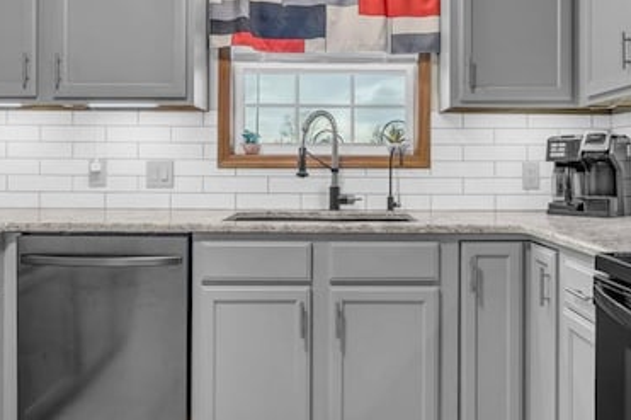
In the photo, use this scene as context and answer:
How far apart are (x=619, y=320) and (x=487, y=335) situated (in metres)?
1.04

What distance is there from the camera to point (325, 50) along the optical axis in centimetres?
307

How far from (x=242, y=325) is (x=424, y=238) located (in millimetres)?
727

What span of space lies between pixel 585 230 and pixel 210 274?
1294mm

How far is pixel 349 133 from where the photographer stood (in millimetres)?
3235

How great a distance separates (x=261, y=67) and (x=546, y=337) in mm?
1729

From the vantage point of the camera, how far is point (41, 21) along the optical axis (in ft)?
9.06

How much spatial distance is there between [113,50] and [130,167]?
57cm

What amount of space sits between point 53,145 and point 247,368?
1413 mm

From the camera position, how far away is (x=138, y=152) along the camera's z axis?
3112 millimetres

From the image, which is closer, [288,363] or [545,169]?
[288,363]

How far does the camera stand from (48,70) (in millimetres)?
2774

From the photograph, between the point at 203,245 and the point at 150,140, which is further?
the point at 150,140

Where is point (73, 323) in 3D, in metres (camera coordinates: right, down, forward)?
(-0.87, 0.41, 2.50)

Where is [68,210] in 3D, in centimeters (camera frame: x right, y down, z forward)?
(-110, 0, 306)

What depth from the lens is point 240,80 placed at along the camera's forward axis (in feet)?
10.5

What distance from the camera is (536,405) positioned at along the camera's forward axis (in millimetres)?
2441

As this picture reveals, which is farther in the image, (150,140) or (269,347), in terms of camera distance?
(150,140)

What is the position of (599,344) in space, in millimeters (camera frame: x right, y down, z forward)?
(657, 309, 1626)

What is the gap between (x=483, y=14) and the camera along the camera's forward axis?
9.25ft

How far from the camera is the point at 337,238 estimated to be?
2500 millimetres
